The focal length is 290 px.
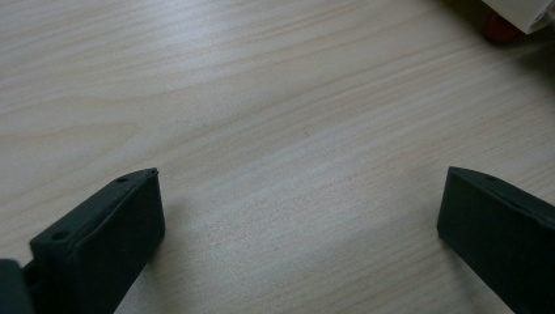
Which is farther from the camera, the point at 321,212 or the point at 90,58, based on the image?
the point at 90,58

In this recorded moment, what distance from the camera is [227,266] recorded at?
111mm

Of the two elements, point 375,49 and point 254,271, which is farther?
point 375,49

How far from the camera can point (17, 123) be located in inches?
5.46

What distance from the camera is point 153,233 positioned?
7.8cm

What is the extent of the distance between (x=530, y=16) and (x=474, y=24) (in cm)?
4.0

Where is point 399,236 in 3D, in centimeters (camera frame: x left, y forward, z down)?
(-5.1, 11.7, 3.3)

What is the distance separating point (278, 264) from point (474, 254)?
0.216 ft

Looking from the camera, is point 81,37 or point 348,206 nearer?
point 348,206

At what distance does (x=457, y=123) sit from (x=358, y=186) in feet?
0.211

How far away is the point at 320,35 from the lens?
0.554 feet

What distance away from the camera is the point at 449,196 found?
9.1 centimetres

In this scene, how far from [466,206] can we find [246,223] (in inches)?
3.10

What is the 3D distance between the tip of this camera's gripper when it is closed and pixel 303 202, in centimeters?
1.6

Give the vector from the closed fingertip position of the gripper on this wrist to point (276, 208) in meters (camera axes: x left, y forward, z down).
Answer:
(0.010, 0.008, 0.015)

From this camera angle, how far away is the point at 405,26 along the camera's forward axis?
17.4 cm

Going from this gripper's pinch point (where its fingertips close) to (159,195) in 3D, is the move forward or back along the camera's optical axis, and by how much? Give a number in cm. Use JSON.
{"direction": "back", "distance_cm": 3.3}

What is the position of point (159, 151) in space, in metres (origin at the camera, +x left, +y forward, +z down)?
(0.056, 0.134, -0.003)

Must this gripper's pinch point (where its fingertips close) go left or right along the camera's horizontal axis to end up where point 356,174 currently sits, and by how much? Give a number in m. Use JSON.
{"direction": "right", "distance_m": 0.026}

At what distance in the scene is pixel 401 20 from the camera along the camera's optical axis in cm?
17.6

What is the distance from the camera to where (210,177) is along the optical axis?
12.8 centimetres

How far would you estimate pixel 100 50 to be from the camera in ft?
0.528

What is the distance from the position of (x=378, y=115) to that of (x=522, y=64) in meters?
0.095

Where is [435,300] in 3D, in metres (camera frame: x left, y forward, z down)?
(-0.060, 0.107, 0.054)

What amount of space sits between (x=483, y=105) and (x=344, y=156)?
0.082m
